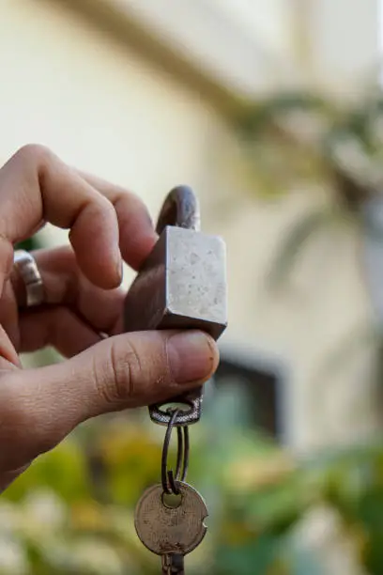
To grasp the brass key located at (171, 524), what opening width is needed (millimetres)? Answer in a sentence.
The width across the brass key located at (171, 524) works out to 20 millimetres.

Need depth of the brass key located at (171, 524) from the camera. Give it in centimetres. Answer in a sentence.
From the viewpoint of this photo, the brass key located at (171, 524) is 38.7 centimetres away.

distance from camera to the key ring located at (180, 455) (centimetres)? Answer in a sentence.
The distance from the camera to the key ring located at (180, 455) is 39.7 centimetres.

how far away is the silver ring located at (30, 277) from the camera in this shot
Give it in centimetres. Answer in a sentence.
The depth of the silver ring located at (30, 277) is 45.8 centimetres.

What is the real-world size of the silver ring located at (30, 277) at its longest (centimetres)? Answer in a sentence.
Along its longest axis, the silver ring located at (30, 277) measures 2.0 centimetres.

